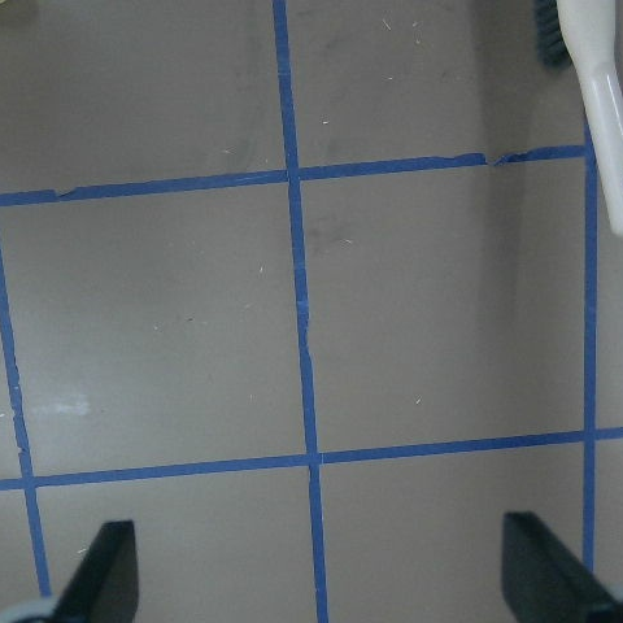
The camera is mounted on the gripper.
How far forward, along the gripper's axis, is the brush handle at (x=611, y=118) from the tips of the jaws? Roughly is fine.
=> around 264 mm
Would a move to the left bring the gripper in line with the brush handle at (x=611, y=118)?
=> no
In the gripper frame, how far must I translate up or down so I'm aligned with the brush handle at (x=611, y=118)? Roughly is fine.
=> up: 163 mm
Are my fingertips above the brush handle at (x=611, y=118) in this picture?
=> no
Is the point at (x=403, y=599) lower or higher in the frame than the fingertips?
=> lower
